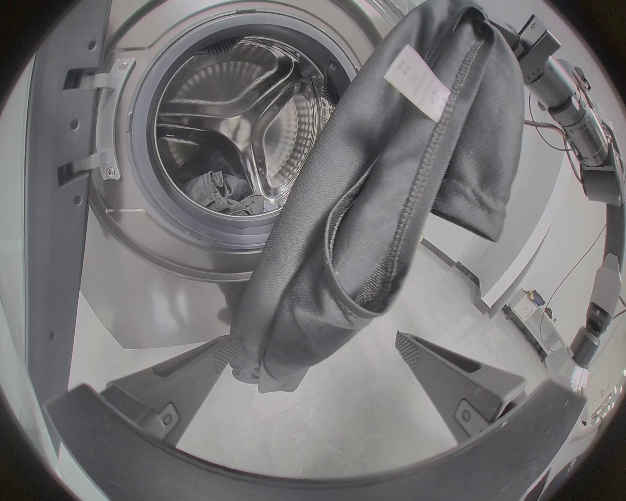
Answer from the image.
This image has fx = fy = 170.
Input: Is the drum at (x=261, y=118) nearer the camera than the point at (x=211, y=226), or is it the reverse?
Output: point at (x=211, y=226)
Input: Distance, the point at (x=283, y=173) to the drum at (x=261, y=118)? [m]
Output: 0.181
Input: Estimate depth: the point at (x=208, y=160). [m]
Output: 0.368
